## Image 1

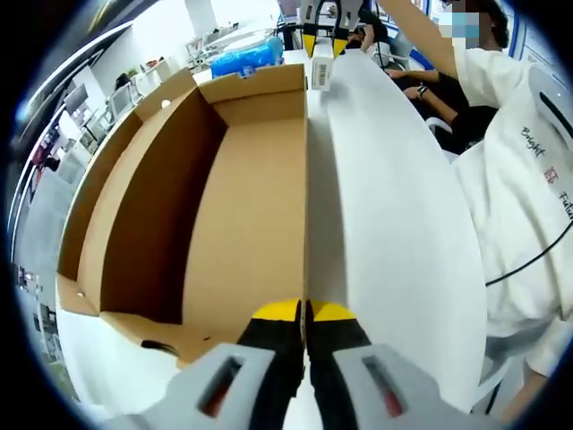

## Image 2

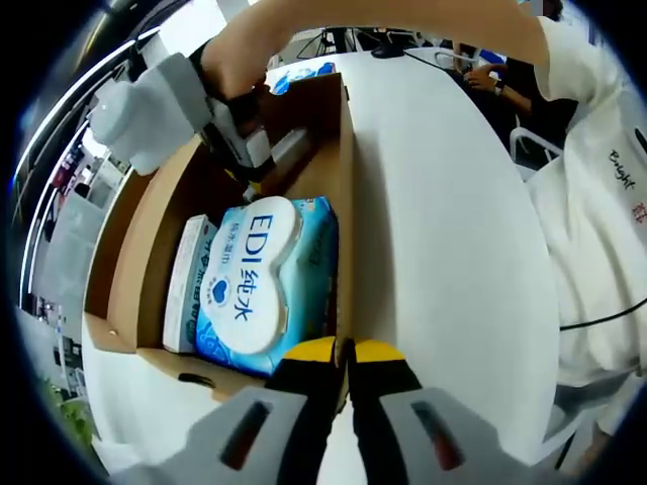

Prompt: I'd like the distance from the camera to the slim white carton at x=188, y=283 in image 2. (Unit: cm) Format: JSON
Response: {"estimate_cm": 13.4}

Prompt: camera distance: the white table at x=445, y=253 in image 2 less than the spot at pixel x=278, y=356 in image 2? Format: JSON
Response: {"estimate": false}

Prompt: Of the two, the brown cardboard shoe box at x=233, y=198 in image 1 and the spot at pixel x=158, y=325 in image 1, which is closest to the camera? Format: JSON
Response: {"estimate": "spot at pixel x=158, y=325 in image 1"}

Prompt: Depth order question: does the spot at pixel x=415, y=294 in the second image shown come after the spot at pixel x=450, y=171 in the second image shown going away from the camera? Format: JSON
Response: {"estimate": false}

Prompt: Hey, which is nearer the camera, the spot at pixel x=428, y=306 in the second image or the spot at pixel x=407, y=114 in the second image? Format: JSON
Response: {"estimate": "spot at pixel x=428, y=306 in the second image"}

